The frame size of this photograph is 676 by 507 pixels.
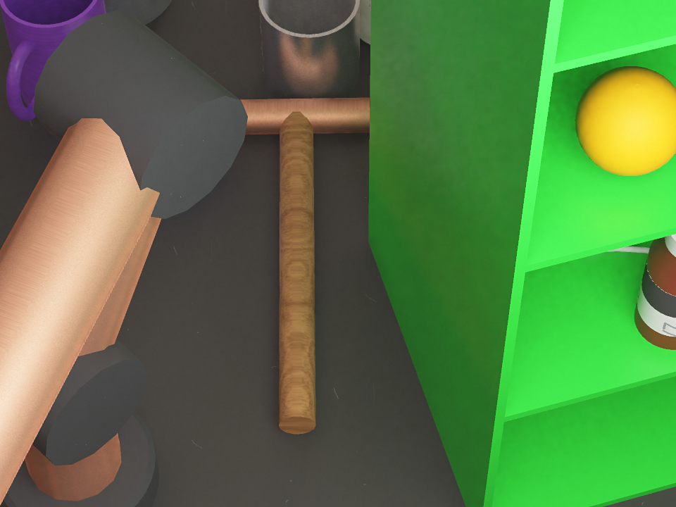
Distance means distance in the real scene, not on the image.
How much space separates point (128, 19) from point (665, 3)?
319 mm

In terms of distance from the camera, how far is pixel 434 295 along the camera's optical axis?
113.6 centimetres

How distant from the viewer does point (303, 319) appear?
1.259m

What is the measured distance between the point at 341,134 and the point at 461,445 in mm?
309

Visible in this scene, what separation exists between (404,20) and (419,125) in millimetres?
65

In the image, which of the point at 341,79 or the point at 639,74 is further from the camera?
the point at 341,79

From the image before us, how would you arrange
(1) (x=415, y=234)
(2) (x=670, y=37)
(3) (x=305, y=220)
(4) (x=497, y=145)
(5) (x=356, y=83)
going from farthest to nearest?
(5) (x=356, y=83) → (3) (x=305, y=220) → (1) (x=415, y=234) → (4) (x=497, y=145) → (2) (x=670, y=37)

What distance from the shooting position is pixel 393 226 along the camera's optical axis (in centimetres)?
121.3

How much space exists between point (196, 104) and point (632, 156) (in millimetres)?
226

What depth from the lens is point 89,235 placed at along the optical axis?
3.070ft

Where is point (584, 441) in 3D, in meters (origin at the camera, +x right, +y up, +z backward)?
(0.166, -0.126, -1.226)

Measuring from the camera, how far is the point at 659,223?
0.938 m

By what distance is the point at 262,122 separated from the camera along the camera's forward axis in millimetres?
1361

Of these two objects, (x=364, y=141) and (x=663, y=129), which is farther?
(x=364, y=141)

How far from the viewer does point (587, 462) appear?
47.90 inches

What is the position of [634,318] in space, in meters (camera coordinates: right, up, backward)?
(0.178, -0.039, -1.090)

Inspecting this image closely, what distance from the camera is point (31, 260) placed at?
925 mm

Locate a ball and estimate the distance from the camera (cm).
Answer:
(628, 120), 91.1 cm
